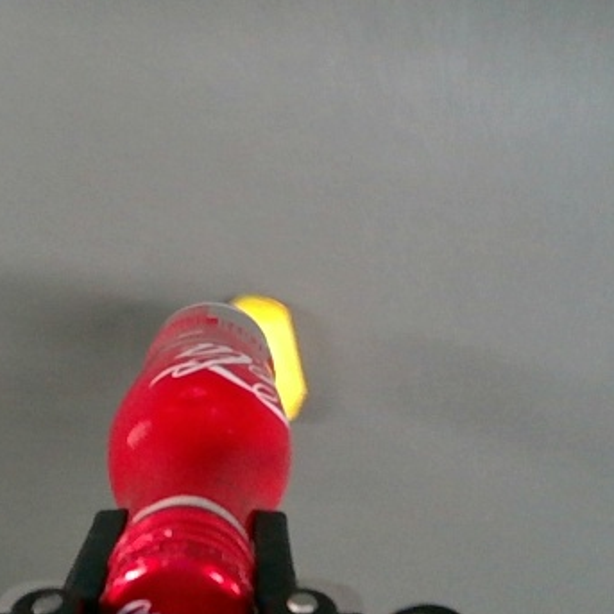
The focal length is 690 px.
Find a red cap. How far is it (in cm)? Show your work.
Position in the image: (178, 589)
Edge pixels: (101, 598), (251, 598)
Apparent size = 251 − 101 = 150 px
Physical size ≈ 2.5 cm
Distance from the camera = focal length × physical size / apparent size = 690 × 2.5 / 150 = 11.5 cm
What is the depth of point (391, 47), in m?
0.405
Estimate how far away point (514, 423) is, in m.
0.457
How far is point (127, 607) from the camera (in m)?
0.112
